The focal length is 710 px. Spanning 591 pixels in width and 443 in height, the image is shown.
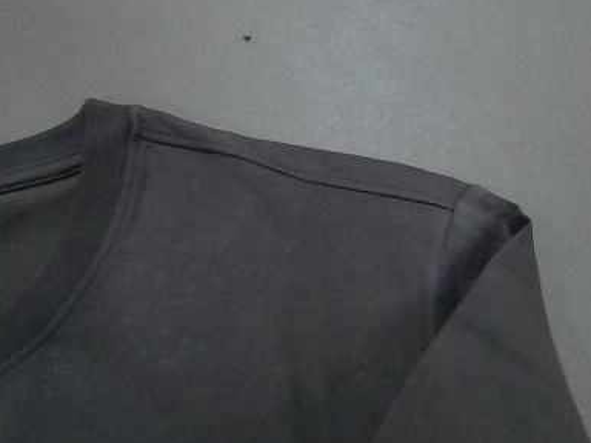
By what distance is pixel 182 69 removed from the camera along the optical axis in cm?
30.0

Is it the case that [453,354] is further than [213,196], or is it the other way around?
[213,196]

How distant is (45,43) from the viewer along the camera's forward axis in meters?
0.304

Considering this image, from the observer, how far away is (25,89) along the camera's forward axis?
29.4cm

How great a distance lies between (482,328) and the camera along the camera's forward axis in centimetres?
24.7

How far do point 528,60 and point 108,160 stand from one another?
0.588 ft

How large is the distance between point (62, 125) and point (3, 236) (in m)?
0.052

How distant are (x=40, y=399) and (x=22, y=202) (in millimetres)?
78

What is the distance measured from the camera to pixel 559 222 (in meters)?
0.273

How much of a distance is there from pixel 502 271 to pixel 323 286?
2.54 inches

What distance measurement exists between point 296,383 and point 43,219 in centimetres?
11.5

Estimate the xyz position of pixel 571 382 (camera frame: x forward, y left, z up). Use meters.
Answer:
(0.249, -0.094, -0.055)

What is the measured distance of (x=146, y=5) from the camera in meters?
0.314

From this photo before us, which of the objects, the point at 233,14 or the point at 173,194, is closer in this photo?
the point at 173,194

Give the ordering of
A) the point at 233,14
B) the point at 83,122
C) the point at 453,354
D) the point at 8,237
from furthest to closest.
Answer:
the point at 233,14, the point at 83,122, the point at 8,237, the point at 453,354

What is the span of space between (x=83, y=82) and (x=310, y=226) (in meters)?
0.116

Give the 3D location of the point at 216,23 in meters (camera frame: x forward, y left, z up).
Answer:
(0.310, 0.035, 0.087)

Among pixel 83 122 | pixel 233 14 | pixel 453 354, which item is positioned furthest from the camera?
pixel 233 14

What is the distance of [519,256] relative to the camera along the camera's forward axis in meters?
0.265

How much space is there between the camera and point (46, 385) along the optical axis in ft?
0.803

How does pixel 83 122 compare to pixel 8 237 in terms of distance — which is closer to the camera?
pixel 8 237

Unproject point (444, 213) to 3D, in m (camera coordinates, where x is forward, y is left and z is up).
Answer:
(0.273, -0.056, 0.003)

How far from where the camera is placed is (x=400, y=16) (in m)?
0.313
